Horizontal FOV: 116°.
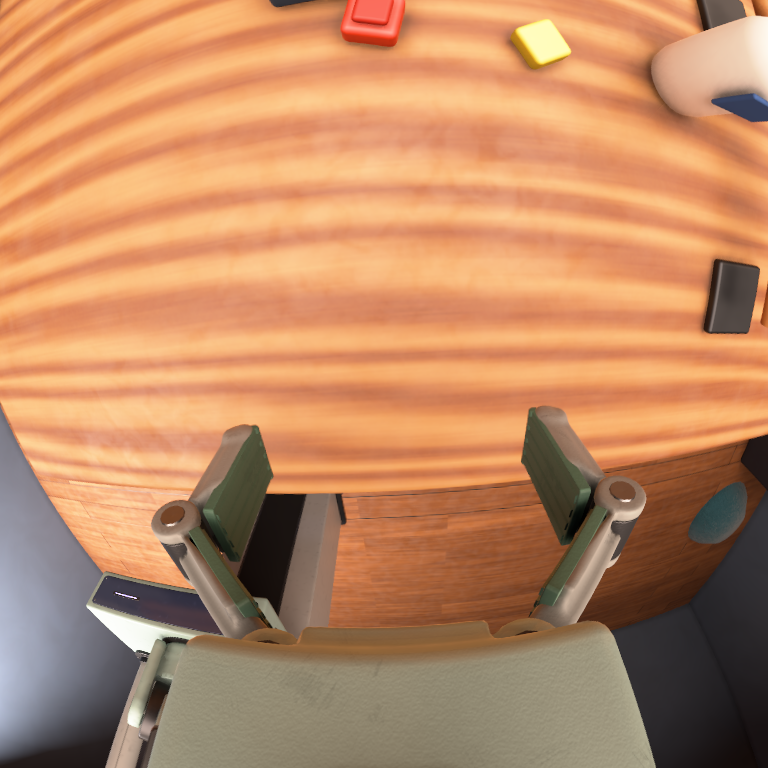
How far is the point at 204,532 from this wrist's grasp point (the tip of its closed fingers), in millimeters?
72

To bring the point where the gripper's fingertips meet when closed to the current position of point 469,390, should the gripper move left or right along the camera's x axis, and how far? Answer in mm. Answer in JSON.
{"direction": "right", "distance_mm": 78}

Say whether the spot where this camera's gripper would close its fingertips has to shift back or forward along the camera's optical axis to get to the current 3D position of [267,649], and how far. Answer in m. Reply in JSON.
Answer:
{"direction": "back", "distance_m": 0.088}

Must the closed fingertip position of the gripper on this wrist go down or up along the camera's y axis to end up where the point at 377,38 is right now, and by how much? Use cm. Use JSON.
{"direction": "up", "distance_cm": 28.0}

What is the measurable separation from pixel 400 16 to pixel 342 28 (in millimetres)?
45

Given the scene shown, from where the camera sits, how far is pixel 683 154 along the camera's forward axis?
236mm

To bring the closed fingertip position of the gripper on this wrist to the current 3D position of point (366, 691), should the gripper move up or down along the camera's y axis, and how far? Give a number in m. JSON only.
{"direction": "down", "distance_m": 0.021}

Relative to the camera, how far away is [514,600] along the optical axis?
1865mm

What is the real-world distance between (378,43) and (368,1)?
39 millimetres

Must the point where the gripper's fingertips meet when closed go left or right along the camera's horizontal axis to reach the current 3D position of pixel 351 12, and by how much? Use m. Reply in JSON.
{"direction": "left", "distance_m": 0.028}

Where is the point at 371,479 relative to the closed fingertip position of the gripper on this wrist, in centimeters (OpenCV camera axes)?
(-1.8, 8.3, 27.2)

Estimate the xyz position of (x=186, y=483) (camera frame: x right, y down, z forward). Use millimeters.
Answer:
(-249, 125, 420)

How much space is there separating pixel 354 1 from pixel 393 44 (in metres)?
0.049

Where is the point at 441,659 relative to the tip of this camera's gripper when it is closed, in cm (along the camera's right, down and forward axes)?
(0.4, 1.8, -9.1)

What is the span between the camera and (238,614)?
6.8cm

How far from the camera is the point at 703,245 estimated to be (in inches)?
10.85

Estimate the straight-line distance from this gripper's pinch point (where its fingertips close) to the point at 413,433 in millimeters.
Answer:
247

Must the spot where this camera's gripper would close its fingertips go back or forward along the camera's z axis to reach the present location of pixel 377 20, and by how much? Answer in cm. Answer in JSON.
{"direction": "forward", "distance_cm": 4.7}

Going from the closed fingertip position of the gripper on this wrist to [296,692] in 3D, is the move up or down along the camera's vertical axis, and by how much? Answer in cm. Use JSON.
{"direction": "down", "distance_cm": 2.2}

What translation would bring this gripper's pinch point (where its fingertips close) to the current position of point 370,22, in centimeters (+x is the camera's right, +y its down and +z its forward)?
(-1.4, -28.3, 5.0)
